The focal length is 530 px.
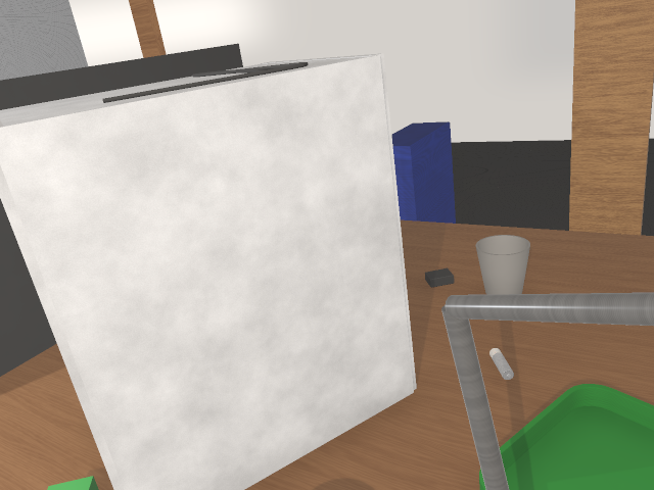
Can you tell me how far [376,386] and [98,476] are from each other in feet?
1.08

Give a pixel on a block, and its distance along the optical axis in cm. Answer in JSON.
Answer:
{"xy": [439, 278], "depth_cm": 89.2}

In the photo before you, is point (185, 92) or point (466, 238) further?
point (466, 238)

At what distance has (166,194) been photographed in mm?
432

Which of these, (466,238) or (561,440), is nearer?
(561,440)

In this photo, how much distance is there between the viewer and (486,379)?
25.89 inches

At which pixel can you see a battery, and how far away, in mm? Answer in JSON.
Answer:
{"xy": [501, 363], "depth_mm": 660}

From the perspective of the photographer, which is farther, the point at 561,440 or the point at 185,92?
the point at 561,440

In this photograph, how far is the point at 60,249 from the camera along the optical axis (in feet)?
1.31

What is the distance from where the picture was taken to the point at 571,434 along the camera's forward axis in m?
0.55

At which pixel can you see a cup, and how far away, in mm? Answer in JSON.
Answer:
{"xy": [503, 266], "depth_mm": 798}

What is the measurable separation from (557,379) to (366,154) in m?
0.36

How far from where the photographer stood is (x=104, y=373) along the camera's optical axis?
0.44 meters

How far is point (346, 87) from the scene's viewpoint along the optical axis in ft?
1.63

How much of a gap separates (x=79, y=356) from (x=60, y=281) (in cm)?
6.6

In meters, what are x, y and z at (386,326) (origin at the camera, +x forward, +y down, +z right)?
(0.601, 0.092, 0.067)

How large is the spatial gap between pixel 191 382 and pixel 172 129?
227 mm

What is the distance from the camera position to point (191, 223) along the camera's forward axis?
44.9 cm

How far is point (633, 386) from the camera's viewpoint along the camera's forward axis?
1.998ft

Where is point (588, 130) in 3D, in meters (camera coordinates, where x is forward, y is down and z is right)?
(2.162, -0.467, 1.060)
